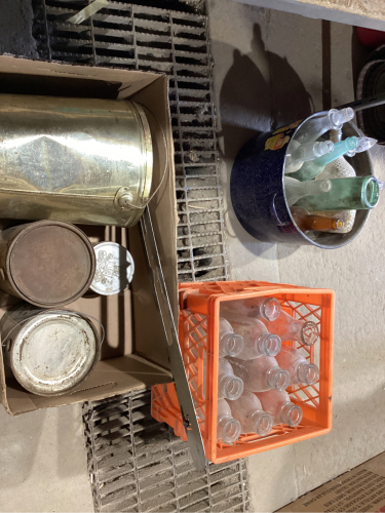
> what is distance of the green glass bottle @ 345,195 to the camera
1.36 m
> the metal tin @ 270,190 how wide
0.32 m
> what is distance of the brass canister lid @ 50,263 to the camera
1.17 m
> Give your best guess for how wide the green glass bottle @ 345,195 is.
0.07 m
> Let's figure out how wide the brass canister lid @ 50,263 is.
0.16 m
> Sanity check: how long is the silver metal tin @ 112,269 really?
0.11 m
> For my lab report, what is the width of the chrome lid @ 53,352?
0.17 m
